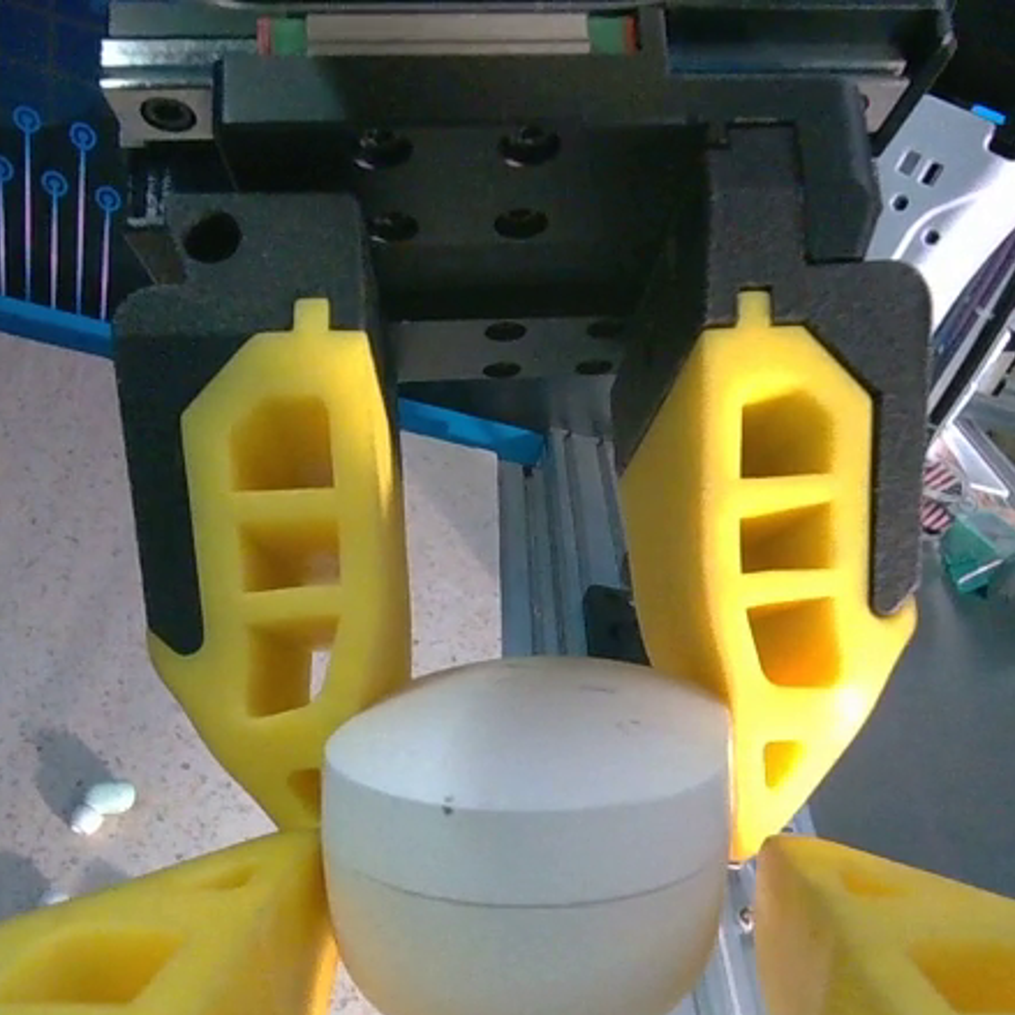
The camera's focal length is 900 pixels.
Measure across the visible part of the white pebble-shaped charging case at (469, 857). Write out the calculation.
True size ≈ 3.6 cm
Edge pixels: (324, 857), (727, 857)
Apparent size = 727 - 324 = 403 px
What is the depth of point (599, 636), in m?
0.560
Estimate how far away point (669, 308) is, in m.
0.109
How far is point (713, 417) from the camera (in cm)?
9.7
